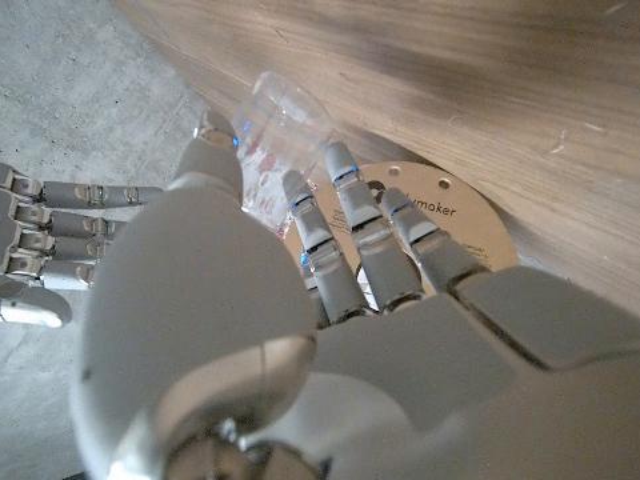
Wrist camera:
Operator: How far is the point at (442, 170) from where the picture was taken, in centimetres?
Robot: 26.5
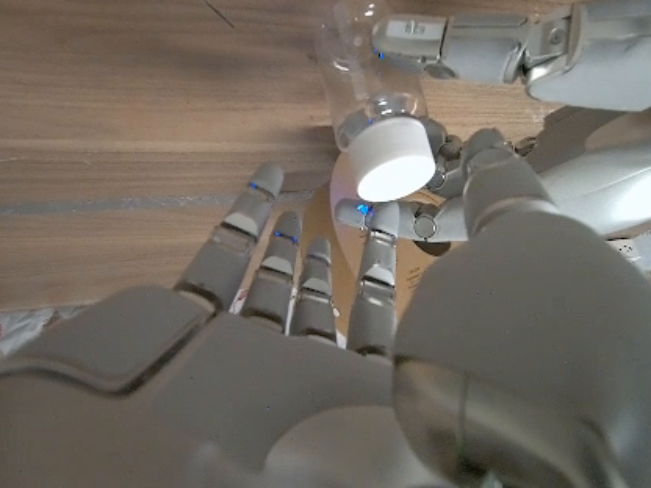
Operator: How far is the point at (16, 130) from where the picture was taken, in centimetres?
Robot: 29.2
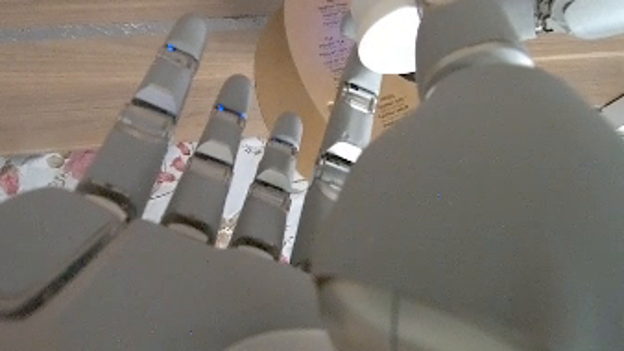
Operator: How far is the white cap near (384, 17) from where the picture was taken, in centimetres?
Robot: 13.3
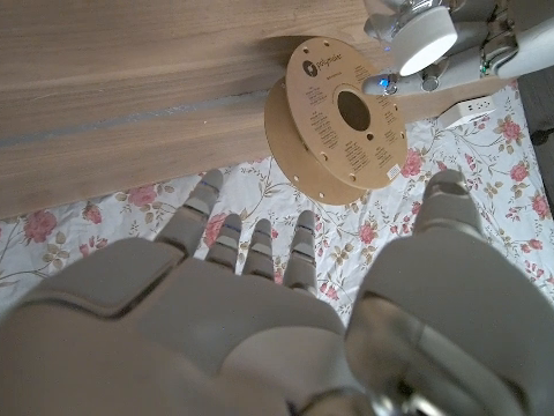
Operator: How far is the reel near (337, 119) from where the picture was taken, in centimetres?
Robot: 31.0
